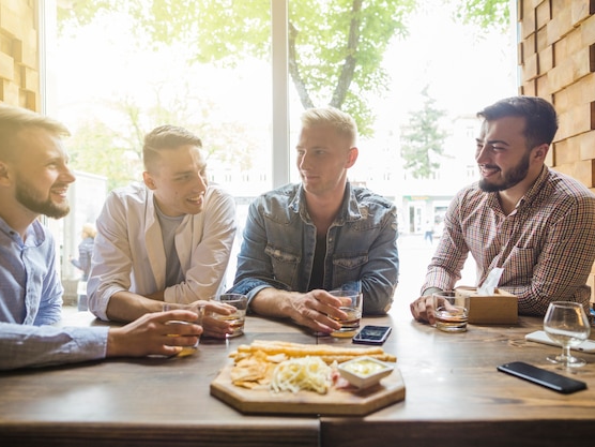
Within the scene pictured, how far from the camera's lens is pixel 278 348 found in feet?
4.07

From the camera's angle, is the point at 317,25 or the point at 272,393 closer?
the point at 272,393

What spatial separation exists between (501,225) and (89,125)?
2502 millimetres

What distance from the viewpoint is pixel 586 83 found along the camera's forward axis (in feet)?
7.41

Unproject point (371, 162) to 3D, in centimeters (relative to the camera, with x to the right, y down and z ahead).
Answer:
(47, -39, 302)

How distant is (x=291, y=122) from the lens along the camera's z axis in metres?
2.87

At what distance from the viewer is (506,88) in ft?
9.76

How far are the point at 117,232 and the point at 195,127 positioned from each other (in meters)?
1.17

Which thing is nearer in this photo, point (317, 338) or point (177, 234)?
point (317, 338)

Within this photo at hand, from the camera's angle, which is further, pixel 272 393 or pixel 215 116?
pixel 215 116

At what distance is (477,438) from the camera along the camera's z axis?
894mm

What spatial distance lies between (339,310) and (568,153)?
1731mm

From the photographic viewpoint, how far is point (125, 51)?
119 inches

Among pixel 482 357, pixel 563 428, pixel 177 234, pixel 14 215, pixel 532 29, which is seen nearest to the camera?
pixel 563 428

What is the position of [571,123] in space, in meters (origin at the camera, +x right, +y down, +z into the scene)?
(1.39, -0.50, 2.39)

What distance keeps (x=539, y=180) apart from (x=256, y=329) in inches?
53.9

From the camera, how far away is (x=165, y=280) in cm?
215

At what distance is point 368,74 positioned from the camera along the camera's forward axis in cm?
293

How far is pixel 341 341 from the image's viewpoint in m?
1.43

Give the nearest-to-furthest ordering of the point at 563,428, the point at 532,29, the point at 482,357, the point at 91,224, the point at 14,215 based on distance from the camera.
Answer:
the point at 563,428, the point at 482,357, the point at 14,215, the point at 532,29, the point at 91,224

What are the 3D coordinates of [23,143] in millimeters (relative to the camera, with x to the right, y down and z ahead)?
(-936, -274, 1658)

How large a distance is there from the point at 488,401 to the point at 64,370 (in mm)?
993

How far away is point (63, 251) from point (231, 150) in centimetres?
130
